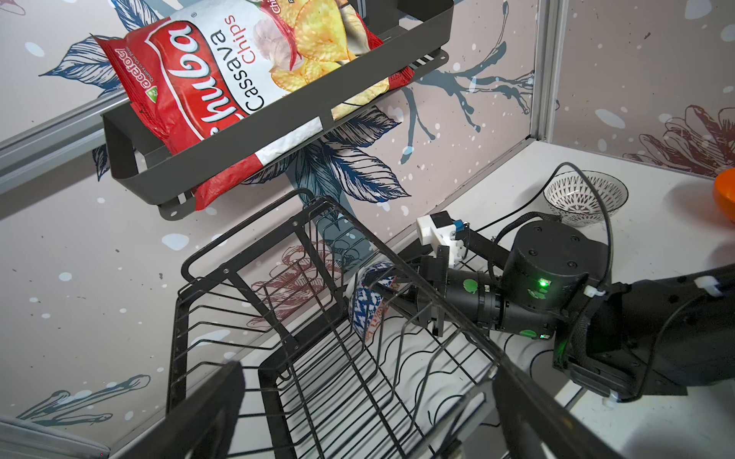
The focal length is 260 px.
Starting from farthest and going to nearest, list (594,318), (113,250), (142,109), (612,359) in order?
(113,250) > (142,109) > (594,318) > (612,359)

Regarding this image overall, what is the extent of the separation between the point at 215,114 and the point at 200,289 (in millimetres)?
181

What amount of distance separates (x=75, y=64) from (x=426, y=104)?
1.730 feet

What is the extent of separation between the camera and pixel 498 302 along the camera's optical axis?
10.52 inches

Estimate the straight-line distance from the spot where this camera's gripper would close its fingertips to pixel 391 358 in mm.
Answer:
336

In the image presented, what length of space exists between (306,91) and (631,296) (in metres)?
0.342

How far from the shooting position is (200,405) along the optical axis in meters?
0.073

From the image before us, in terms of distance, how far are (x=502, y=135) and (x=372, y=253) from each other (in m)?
0.456

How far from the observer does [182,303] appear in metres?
0.282

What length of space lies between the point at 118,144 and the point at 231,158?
0.408ft

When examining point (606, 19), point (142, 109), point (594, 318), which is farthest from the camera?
point (606, 19)

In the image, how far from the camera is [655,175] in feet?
1.616

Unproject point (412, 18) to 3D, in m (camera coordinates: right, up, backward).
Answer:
(0.068, 0.284, -0.382)

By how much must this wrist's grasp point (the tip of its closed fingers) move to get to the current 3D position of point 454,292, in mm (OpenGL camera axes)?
(96, -18, -185)

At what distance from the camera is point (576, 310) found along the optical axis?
223mm

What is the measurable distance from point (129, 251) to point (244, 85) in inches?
12.27

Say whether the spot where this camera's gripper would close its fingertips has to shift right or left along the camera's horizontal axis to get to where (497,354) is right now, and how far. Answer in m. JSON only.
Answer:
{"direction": "right", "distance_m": 0.075}

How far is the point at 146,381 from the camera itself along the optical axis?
0.477 m

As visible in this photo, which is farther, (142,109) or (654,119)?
(654,119)

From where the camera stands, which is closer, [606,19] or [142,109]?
[142,109]

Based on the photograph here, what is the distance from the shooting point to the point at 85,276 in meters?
0.373

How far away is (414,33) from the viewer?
0.290 m

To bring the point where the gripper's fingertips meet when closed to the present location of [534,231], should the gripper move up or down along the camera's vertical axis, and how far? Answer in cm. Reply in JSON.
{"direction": "up", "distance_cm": 4.4}

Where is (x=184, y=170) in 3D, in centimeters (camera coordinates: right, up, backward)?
(-16.8, 4.6, -23.9)

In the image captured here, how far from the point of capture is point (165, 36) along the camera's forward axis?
0.824ft

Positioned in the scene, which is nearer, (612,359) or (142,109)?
(612,359)

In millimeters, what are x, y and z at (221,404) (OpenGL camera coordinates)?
(-46, -53, -82)
